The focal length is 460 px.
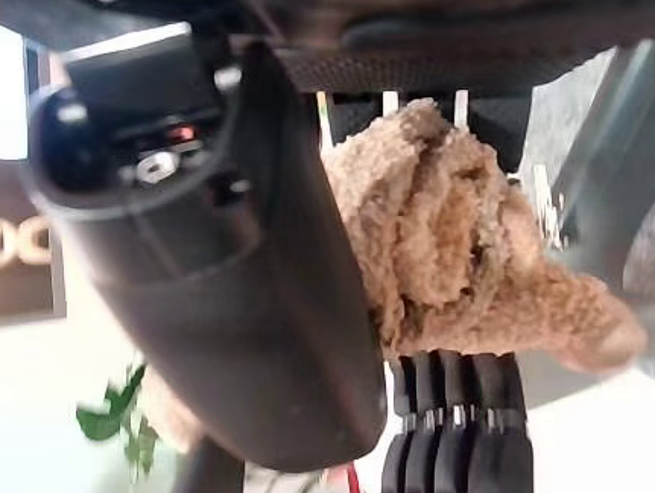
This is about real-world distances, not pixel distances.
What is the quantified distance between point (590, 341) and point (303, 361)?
0.07 m

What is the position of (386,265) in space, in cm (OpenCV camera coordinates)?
(1.2, 0.4, 9.3)

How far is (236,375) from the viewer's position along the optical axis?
0.243 feet

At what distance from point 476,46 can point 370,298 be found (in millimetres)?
49

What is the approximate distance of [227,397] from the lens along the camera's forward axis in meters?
0.08

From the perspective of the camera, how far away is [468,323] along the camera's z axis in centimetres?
10.3

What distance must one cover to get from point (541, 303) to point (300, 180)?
73 millimetres

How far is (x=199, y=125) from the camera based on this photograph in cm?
5.8

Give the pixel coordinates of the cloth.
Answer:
(461, 235)

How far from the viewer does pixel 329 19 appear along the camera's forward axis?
2.20 inches

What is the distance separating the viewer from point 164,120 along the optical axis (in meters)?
0.06

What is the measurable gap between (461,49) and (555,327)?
7.3 centimetres

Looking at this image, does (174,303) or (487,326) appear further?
(487,326)

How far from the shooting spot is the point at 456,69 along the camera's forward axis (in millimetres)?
73

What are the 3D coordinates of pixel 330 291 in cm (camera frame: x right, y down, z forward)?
(0.1, 0.7, 7.4)

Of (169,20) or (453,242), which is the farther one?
(453,242)

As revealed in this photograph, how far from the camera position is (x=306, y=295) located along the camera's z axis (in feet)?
0.23

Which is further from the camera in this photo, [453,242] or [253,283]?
[453,242]
